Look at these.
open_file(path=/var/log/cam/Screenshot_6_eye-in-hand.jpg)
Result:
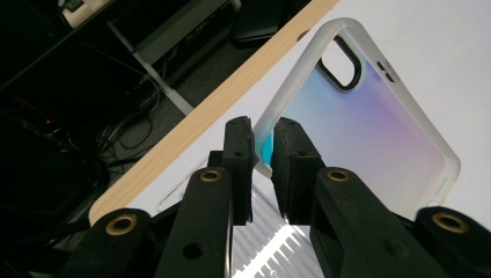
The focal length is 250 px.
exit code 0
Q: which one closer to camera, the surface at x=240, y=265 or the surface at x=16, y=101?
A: the surface at x=240, y=265
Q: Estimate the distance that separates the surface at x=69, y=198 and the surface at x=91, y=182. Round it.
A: approx. 13cm
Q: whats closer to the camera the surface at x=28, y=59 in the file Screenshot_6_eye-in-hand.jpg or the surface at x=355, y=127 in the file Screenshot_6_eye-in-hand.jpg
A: the surface at x=355, y=127 in the file Screenshot_6_eye-in-hand.jpg
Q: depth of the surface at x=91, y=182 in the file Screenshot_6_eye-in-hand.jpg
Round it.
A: approx. 140cm
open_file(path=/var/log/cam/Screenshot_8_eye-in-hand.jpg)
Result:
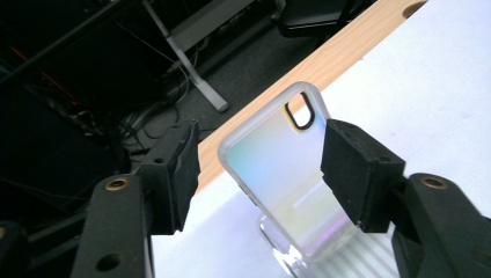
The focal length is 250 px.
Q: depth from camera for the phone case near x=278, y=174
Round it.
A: approx. 18cm
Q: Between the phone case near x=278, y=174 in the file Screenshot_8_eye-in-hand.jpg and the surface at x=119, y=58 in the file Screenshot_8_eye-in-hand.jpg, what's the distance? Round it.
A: approx. 143cm
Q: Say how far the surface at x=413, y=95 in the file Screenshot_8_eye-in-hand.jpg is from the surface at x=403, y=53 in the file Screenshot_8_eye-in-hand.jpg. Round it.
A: approx. 7cm
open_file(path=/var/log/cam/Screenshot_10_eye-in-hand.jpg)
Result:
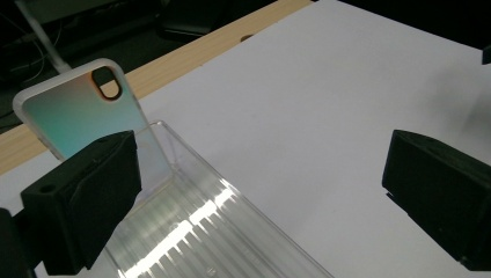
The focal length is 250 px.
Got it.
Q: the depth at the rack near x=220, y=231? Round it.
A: approx. 25cm
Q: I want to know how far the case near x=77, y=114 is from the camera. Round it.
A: approx. 19cm
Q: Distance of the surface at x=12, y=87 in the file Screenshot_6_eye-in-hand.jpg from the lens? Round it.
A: approx. 79cm
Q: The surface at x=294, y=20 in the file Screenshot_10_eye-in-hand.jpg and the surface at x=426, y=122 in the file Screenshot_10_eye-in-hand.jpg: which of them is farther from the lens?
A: the surface at x=294, y=20 in the file Screenshot_10_eye-in-hand.jpg
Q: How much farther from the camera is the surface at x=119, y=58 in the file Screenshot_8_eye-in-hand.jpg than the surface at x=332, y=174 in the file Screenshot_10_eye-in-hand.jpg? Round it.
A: 105cm
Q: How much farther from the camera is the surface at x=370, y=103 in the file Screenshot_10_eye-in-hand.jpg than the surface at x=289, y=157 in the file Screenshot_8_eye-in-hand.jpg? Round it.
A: 20cm
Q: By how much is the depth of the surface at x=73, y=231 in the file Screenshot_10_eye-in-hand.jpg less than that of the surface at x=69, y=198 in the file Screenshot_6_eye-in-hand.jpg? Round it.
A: 127cm
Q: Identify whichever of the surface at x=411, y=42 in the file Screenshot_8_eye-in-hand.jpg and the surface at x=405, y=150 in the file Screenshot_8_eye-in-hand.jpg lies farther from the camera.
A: the surface at x=411, y=42 in the file Screenshot_8_eye-in-hand.jpg
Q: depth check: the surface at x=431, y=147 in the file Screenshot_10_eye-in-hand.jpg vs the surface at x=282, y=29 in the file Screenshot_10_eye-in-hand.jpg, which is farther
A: the surface at x=282, y=29 in the file Screenshot_10_eye-in-hand.jpg
